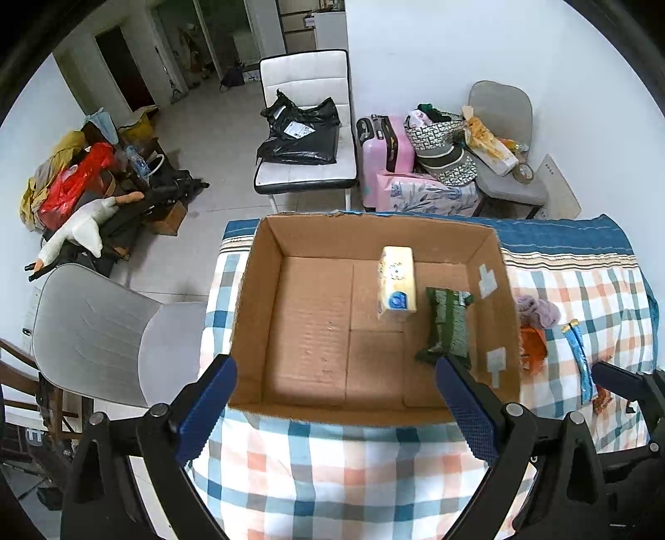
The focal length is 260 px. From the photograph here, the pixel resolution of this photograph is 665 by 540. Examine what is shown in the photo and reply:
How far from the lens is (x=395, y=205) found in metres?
1.063

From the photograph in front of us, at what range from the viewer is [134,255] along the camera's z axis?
4.563 ft

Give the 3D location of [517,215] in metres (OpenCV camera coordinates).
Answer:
(1.057, -0.388, 1.161)

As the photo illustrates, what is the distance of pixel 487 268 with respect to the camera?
0.323 metres

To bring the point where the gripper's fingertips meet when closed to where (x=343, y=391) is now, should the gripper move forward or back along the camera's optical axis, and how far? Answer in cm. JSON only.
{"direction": "forward", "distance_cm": 19.2}

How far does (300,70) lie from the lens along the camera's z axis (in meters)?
0.806

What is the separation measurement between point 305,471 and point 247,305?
0.774 feet

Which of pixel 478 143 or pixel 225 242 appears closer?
pixel 225 242

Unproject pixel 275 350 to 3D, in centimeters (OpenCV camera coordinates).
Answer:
(-8.5, 9.8, 35.1)

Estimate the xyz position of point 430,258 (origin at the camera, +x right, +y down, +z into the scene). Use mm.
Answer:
(153, -39, 388)

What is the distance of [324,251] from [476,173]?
909 mm

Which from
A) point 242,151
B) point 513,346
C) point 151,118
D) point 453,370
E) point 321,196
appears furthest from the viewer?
point 151,118

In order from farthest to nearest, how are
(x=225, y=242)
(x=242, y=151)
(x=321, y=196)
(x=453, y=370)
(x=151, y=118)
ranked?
(x=151, y=118), (x=242, y=151), (x=321, y=196), (x=225, y=242), (x=453, y=370)

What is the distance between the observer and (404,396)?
31.5 centimetres

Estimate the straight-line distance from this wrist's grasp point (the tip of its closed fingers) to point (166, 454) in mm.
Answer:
97

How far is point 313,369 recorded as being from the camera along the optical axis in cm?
33.9

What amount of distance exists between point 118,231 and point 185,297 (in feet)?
1.846

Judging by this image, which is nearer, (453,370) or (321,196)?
(453,370)

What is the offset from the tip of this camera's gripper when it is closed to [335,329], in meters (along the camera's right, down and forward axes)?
(0.001, 0.032, 0.232)

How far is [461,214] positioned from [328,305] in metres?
1.028

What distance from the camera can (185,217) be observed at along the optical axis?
1476 mm

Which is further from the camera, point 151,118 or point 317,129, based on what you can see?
point 151,118

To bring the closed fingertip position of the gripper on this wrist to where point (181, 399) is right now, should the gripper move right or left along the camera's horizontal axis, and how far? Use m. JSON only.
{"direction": "left", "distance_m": 0.053}

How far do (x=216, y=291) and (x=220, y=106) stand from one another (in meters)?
3.013

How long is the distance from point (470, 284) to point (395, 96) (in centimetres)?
102.7

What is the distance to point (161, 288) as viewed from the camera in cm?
126.0

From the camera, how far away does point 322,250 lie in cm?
39.4
